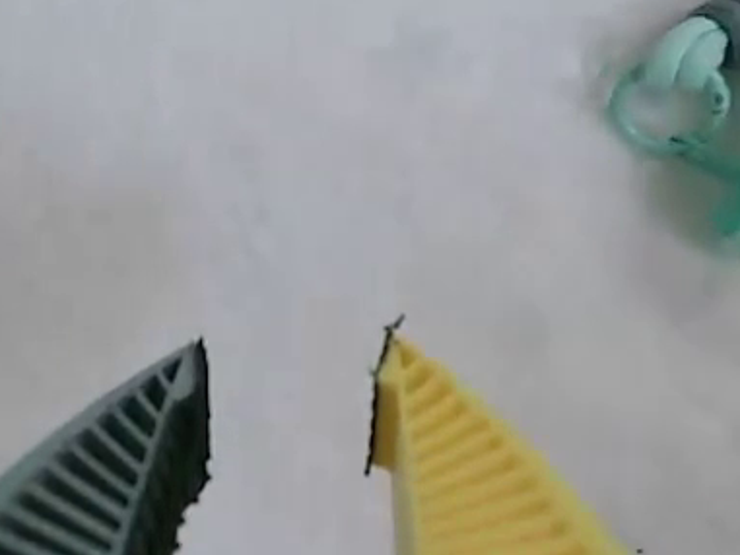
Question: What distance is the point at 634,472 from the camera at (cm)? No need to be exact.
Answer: ~19 cm

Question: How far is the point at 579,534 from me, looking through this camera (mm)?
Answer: ~98 mm

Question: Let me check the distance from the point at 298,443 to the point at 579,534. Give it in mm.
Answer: ~93 mm

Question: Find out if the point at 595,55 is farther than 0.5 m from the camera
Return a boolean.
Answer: False

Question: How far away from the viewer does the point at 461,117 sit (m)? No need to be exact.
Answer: ~0.20 m

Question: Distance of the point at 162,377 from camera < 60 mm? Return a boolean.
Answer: False

